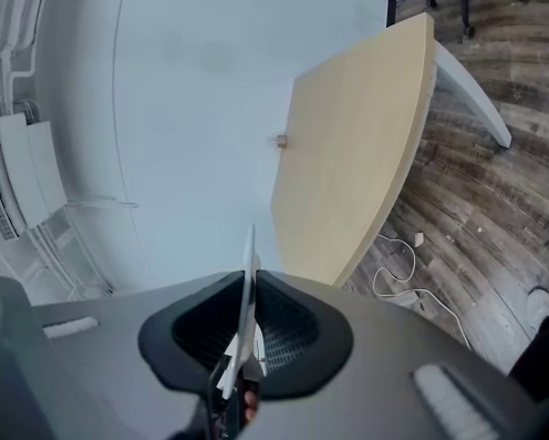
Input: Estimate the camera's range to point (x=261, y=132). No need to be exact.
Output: 1093 mm
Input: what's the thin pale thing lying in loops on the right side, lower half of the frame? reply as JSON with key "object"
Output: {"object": "white cable"}
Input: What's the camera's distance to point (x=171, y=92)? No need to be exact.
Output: 832 mm
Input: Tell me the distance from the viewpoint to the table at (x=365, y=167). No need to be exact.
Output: 367 mm
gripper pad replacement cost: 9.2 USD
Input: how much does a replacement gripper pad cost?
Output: 9.2 USD
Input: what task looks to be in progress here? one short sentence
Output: The gripper seems to be holding or moving a thin white item, though the exact task isn't clear.
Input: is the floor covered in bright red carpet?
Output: No, it's brownish-grey wood-look planks.
